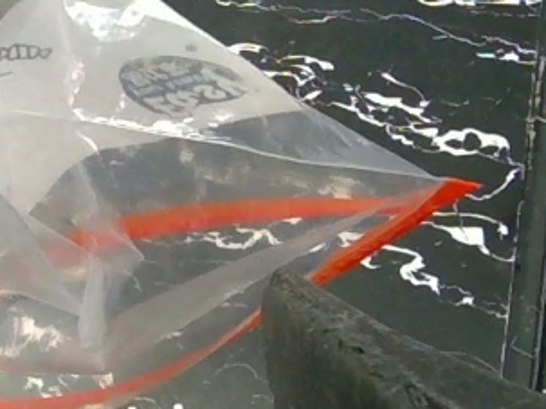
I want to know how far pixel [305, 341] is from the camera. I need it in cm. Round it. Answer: about 12 cm
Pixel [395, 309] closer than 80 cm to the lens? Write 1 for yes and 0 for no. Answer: 1
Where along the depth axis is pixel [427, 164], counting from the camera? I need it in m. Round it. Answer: about 0.52 m
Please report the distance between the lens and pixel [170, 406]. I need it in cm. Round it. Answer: about 40 cm
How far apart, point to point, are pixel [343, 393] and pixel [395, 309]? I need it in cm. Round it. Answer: about 35 cm
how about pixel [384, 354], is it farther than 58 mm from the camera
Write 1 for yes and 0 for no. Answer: 1
